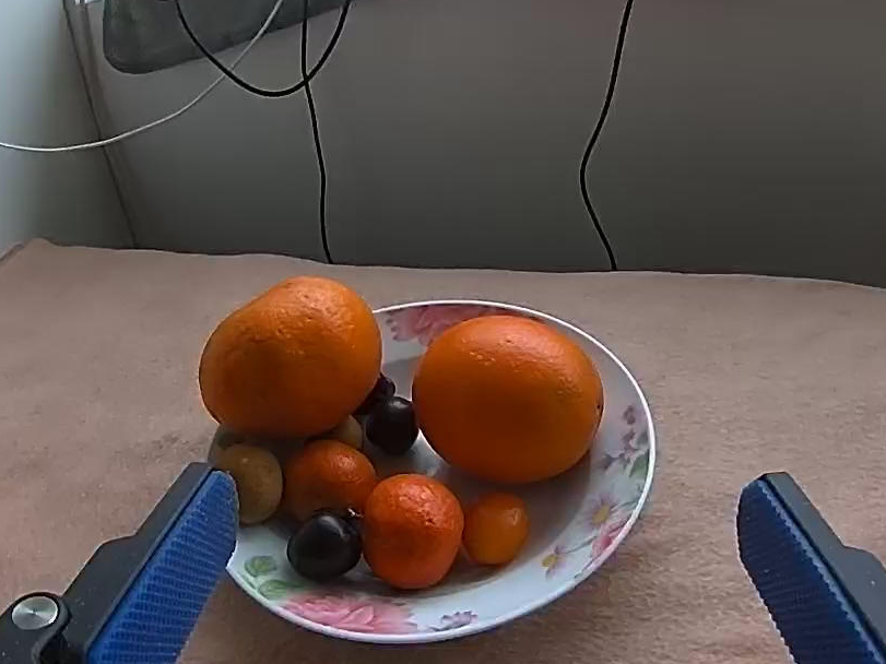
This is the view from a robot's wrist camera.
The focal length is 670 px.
the flowered plate depth value (mm): 232
required jaw opening for the orange at (506, 396) (mm): 70
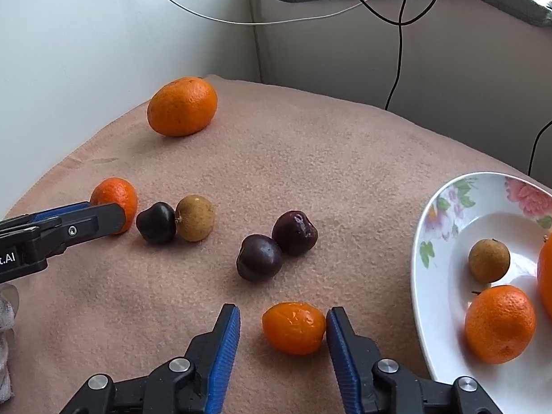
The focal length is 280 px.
the dark fruit at (259, 260) depth value (mm): 138
required jaw opening for the dark fruit at (259, 260) (mm): 23
